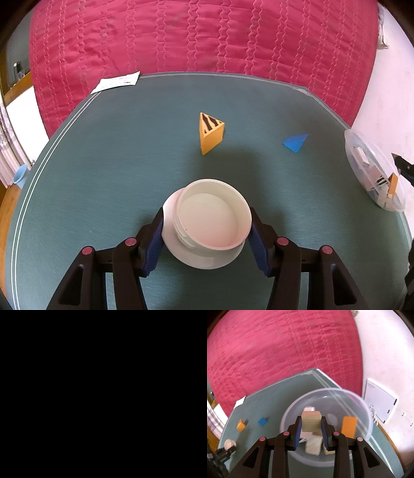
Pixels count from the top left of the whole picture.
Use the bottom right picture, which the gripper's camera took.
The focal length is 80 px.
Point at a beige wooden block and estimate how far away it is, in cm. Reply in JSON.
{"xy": [311, 421], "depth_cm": 11.6}
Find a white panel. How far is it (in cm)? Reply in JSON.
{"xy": [379, 403], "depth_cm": 57.4}
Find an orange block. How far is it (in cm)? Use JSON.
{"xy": [348, 427], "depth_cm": 14.0}
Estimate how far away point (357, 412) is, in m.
0.193
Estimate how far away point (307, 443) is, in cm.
14.3
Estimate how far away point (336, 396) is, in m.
0.256
